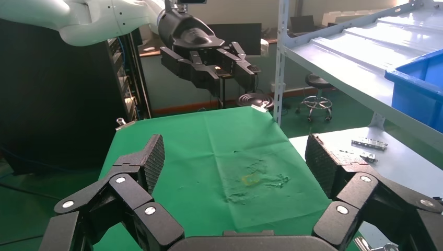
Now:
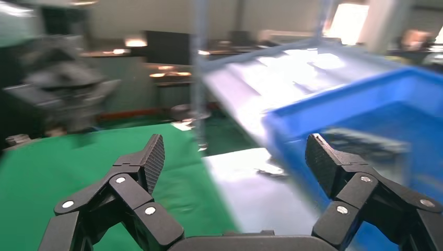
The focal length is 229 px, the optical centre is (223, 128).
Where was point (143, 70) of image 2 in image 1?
hidden
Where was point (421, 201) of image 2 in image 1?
on the gripper
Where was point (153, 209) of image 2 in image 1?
on the gripper
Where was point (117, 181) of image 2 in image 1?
on the gripper
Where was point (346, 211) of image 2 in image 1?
on the gripper
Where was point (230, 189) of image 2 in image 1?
hidden
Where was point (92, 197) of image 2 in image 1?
on the gripper
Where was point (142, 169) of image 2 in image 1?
on the gripper
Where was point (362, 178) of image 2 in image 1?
on the gripper
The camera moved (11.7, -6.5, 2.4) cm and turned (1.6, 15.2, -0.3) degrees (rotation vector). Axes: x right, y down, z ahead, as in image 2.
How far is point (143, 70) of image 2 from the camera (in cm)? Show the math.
Match in image 1: hidden, so can't triangulate
Depth by eye ≈ 218.5 cm
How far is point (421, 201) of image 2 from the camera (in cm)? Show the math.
Match in image 1: it moves with the camera, so can't triangulate
Depth by eye ≈ 8.8 cm
